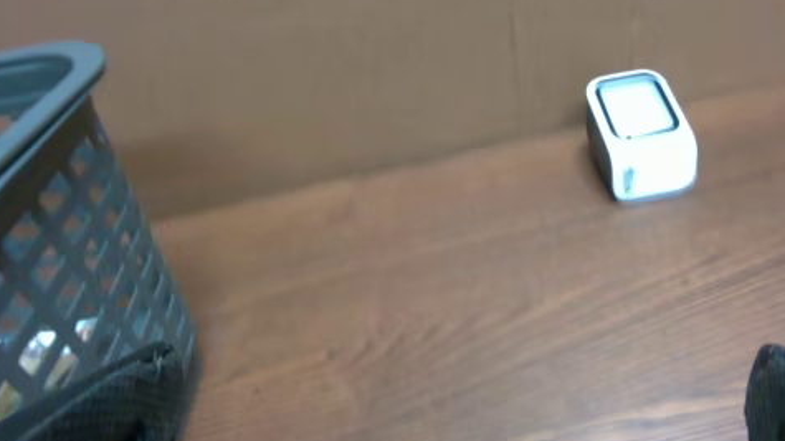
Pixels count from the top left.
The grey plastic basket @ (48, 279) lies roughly 0.313 metres from the fingertips.
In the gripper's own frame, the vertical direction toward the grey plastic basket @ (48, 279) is down.
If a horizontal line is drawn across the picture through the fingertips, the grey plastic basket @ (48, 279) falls above it.
